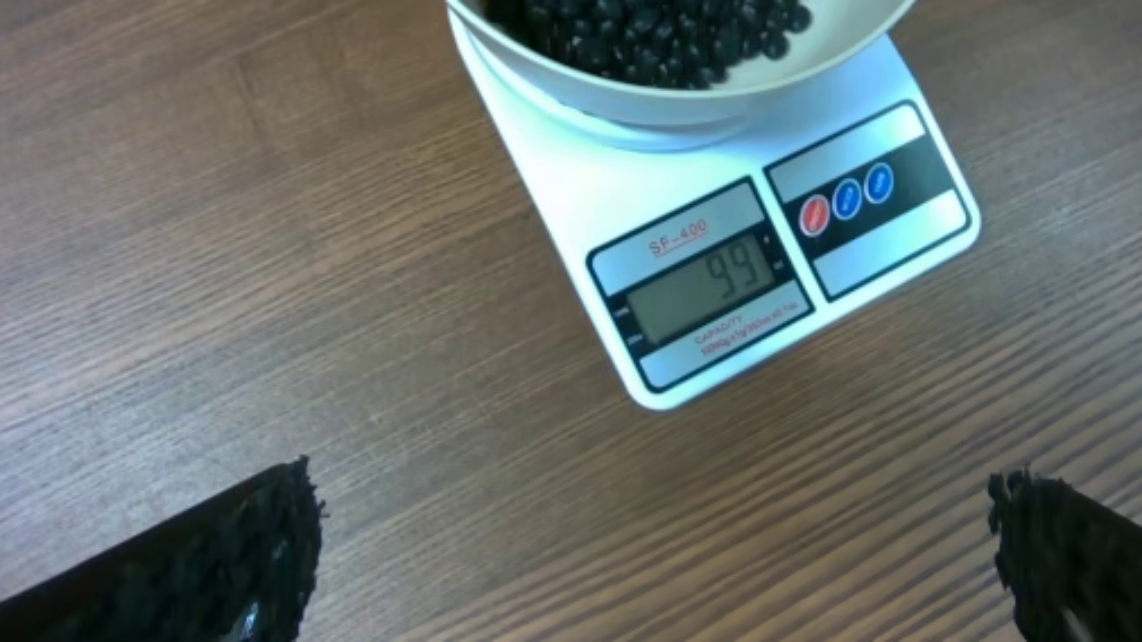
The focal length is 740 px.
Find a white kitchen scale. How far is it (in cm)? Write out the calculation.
Location: (736, 229)
Opposite edges: (545, 222), (895, 47)
Size in the image = √((895 − 545)² + (222 − 47)²) = 391 px
Actual size ≈ 15.1 cm
Depth = focal length × actual size / size in the image = 740 × 15.1 / 391 = 28.6 cm
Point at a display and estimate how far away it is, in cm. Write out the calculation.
Location: (722, 279)
Opposite edges: (639, 320), (764, 256)
Size in the image = √((764 − 639)² + (320 − 256)²) = 140 px
Actual size ≈ 5.1 cm
Depth = focal length × actual size / size in the image = 740 × 5.1 / 140 = 27.0 cm
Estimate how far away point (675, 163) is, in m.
0.267
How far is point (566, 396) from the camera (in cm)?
26.9
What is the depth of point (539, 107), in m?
0.256
